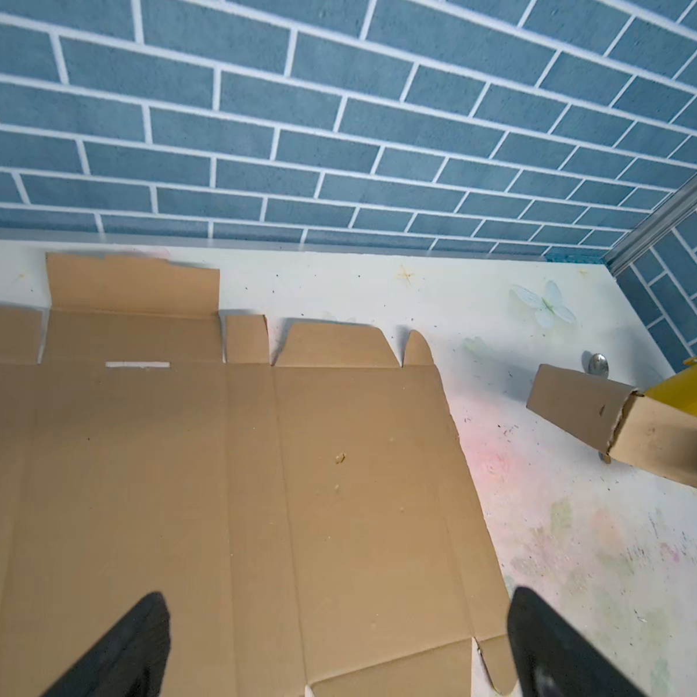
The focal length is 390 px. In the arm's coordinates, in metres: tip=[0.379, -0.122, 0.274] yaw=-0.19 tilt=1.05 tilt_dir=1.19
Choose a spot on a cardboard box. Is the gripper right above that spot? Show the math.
Cardboard box: at (259, 489)
Going straight down, the gripper lands at: (228, 631)
Error right in the picture: about 0.014 m
Error up in the picture: about 0.103 m
Picture right, in the arm's axes = (cos(yaw), sin(yaw)) = (cos(-0.19), sin(-0.19)) = (0.982, -0.189)
Picture up, in the arm's axes = (-sin(yaw), cos(yaw)) = (0.189, 0.982)
Move = error right * picture right + error up * picture up = 0.014 * (0.982, -0.189) + 0.103 * (0.189, 0.982) = (0.033, 0.098) m
Goal = tip + move = (0.379, -0.122) + (0.033, 0.098) = (0.412, -0.024) m
Distance to move = sqrt(0.033^2 + 0.098^2) = 0.103 m
Lined up (within 0.02 m)? 0.103 >= 0.02, so no
